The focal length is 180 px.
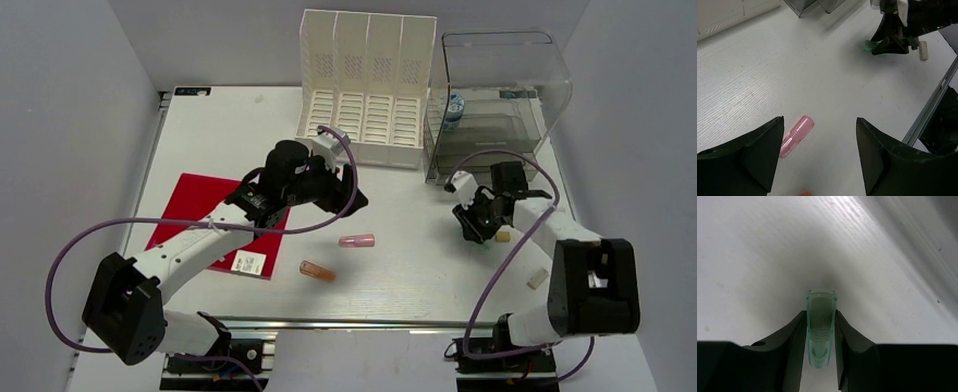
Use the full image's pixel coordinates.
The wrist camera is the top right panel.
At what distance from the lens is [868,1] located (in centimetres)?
46.0

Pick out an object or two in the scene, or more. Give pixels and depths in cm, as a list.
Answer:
- pink tube [797, 136]: 31.1 cm

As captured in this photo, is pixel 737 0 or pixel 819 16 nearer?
pixel 737 0

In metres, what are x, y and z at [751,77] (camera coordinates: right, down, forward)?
(-0.137, -0.036, 0.311)

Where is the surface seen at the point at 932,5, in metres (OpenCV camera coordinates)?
(0.169, -0.148, 0.283)

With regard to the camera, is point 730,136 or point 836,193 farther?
point 836,193

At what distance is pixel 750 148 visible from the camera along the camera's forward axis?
0.085 metres

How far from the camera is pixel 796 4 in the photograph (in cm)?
35.0

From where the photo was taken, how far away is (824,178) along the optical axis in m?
0.322

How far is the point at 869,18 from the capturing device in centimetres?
44.8

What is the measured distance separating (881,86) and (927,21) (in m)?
0.165

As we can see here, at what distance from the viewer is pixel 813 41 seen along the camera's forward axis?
37.4cm

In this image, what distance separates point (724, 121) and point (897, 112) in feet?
1.201

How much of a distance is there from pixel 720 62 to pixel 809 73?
159mm

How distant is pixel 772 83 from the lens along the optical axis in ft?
1.060

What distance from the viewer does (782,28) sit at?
353 millimetres

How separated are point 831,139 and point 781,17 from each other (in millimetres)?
267

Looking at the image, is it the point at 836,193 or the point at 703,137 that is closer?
the point at 703,137
